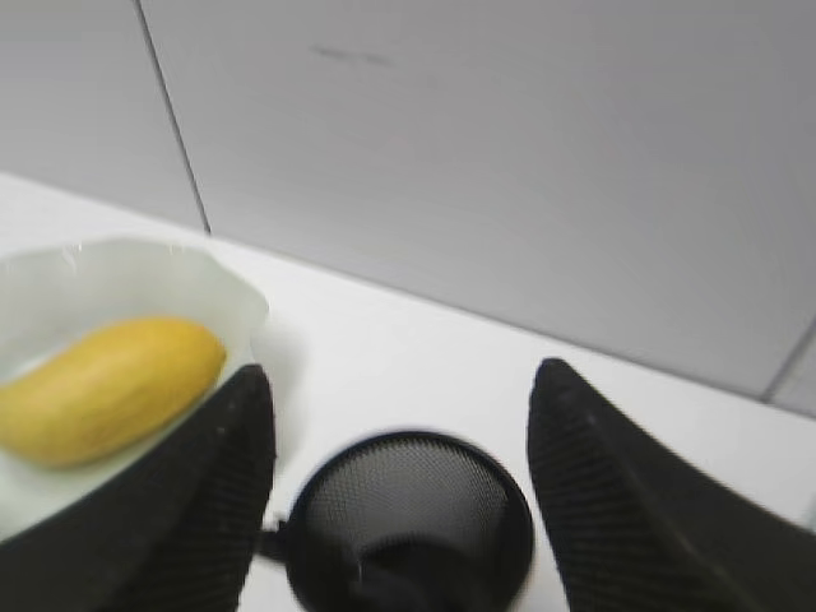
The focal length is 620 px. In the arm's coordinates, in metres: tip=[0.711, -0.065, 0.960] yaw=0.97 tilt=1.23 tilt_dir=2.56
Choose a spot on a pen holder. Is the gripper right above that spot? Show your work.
Pen holder: at (408, 517)
Going straight down, the gripper lands: below the image
Error right in the image ≈ -0.005 m
Error up in the image ≈ 0.035 m
Image right, in the arm's axes = (cos(yaw), sin(yaw)) = (cos(0.97), sin(0.97)) = (0.565, 0.825)
Image up, in the arm's axes = (-sin(yaw), cos(yaw)) = (-0.825, 0.565)
Move = error right · image right + error up · image up = -0.005 · (0.565, 0.825) + 0.035 · (-0.825, 0.565) = (-0.032, 0.016) m
New position = tip + move = (0.711, -0.065) + (-0.032, 0.016) = (0.679, -0.049) m
Distance to move = √((-0.032)² + 0.016²) = 0.036 m
Lined up (within 0.02 m)? 0.036 ≥ 0.02, so no
